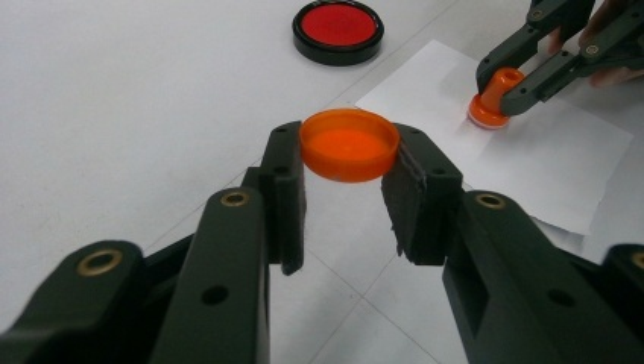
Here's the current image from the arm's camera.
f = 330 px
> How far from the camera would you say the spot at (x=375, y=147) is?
Estimated at 10.7 centimetres.
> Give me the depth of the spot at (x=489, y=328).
I'd estimate 6.2 centimetres.
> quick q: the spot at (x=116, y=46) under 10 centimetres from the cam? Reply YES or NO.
NO
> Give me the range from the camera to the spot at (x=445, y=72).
Maybe 23.7 centimetres.
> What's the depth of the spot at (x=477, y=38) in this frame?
Roughly 26.2 centimetres from the viewpoint.
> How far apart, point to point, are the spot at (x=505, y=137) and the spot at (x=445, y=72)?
I'd say 6.6 centimetres.
